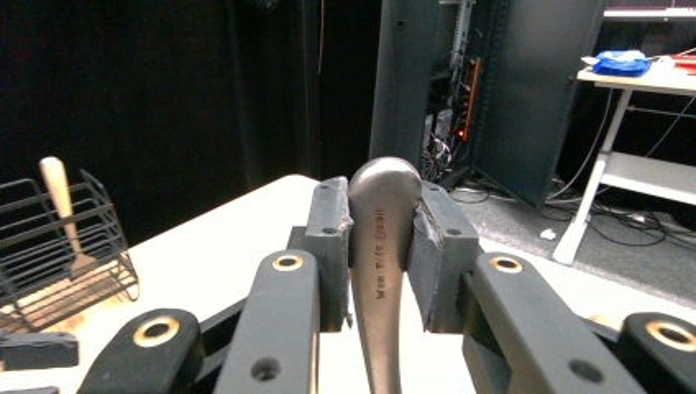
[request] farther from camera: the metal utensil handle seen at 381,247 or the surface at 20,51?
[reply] I'd go with the surface at 20,51.
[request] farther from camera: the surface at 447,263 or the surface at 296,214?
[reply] I'd go with the surface at 296,214.
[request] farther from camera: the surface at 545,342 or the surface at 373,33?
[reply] I'd go with the surface at 373,33.
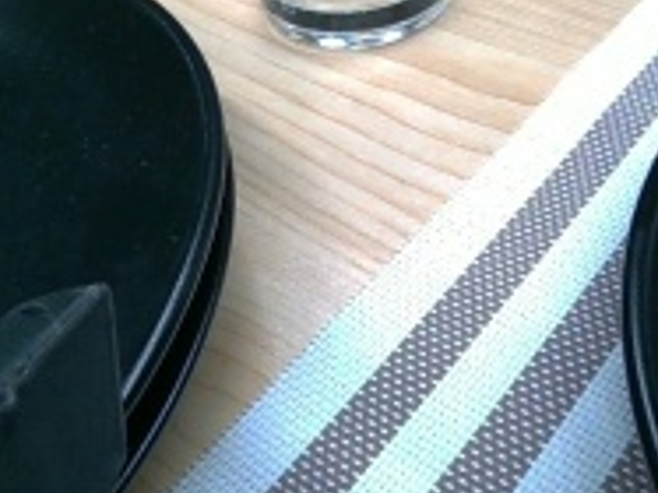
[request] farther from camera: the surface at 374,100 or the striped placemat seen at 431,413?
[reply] I'd go with the surface at 374,100.
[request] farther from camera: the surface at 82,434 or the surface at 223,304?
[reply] I'd go with the surface at 223,304.
